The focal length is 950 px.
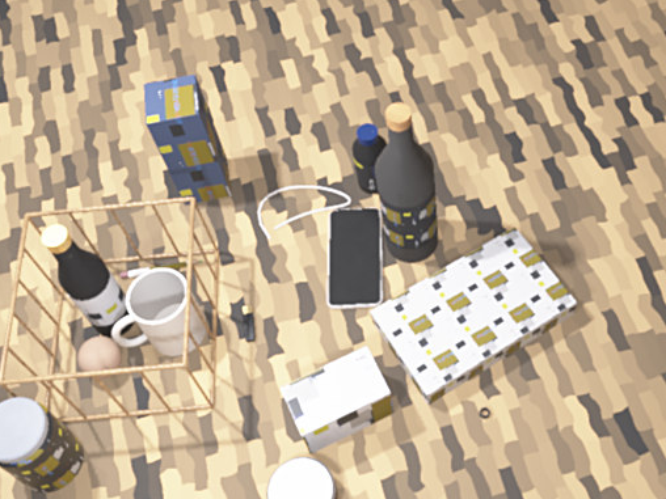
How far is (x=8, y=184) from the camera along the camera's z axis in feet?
4.964

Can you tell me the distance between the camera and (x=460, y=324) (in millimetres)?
1257

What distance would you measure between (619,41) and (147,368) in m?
0.905

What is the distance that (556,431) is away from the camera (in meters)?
1.209

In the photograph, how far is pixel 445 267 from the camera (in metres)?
1.302

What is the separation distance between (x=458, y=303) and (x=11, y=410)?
570 mm

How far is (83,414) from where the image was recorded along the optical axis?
1.283 meters

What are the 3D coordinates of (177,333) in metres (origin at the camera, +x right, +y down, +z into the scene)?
(-0.203, 0.110, 1.278)

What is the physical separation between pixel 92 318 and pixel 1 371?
0.152 m

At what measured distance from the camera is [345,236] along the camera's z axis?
4.530 feet

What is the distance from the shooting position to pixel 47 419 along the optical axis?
118.0cm

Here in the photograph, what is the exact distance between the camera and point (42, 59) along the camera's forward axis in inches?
64.43

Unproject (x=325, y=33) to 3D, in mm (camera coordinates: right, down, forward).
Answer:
(-12, -364, 1591)

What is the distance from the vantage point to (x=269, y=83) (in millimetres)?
1552

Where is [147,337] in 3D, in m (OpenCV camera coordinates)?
(-0.247, 0.117, 1.304)
